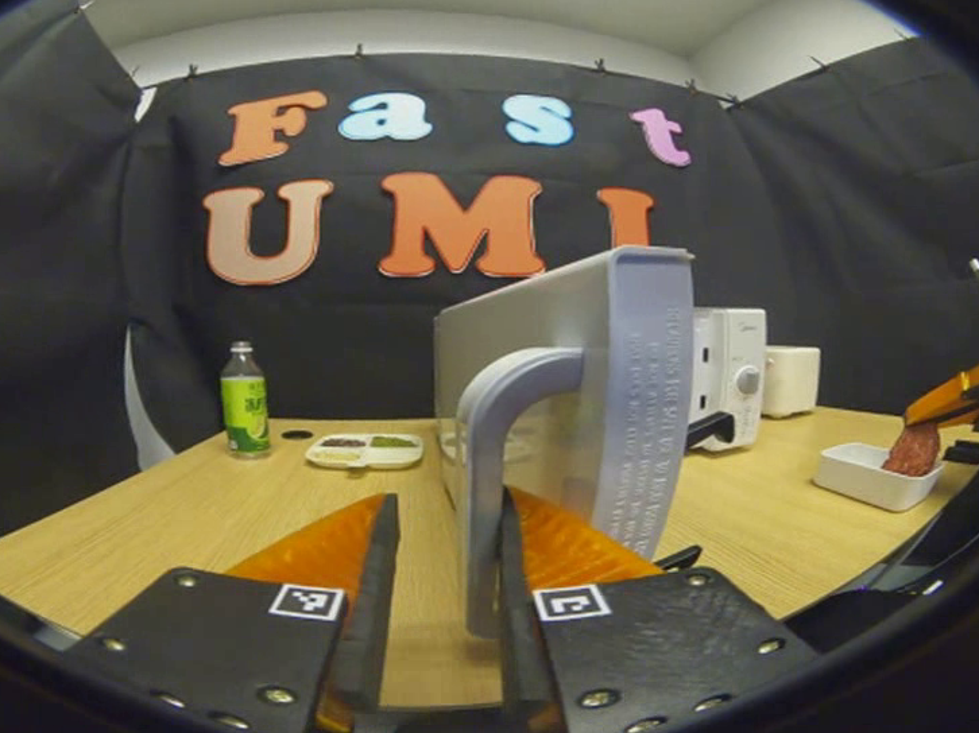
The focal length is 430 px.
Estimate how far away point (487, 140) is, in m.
0.91
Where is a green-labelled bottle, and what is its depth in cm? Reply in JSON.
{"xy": [244, 399], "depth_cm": 55.0}
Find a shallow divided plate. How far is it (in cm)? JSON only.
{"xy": [364, 452], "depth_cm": 60.1}
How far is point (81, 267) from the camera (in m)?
0.72
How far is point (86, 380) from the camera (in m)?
0.73
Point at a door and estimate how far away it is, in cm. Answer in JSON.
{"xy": [585, 379], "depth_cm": 12.6}
